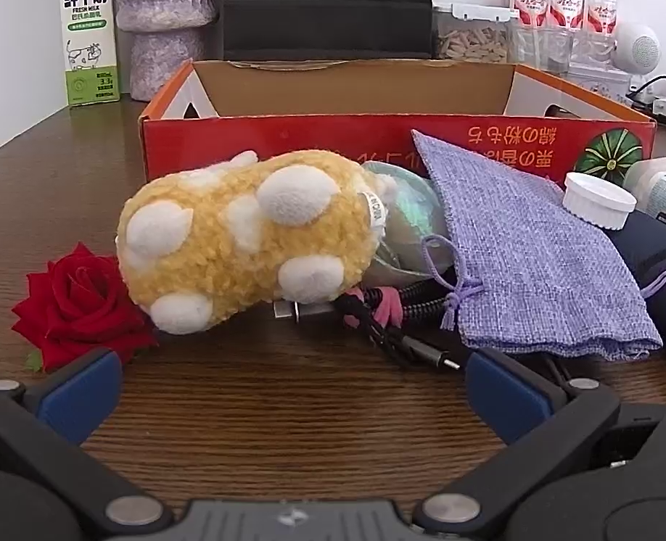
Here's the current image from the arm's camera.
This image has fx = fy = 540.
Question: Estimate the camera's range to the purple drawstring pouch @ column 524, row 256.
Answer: Looks like 21.4 cm.

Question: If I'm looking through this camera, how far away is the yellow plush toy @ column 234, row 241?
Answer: About 18.1 cm from the camera.

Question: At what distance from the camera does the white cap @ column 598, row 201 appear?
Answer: Its depth is about 24.6 cm.

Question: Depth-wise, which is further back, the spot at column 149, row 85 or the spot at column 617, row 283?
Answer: The spot at column 149, row 85 is the more distant one.

